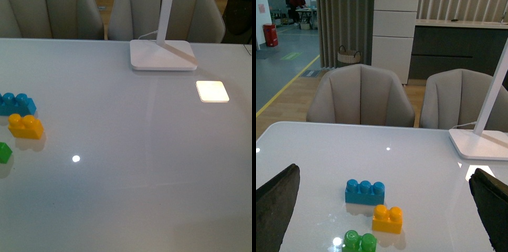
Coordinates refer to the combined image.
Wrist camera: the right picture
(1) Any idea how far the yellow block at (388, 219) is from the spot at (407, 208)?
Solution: 3.8 inches.
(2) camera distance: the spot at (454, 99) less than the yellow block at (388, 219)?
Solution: No.
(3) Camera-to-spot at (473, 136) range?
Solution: 32.2 inches.
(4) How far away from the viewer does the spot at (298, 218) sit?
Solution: 18.4 inches.
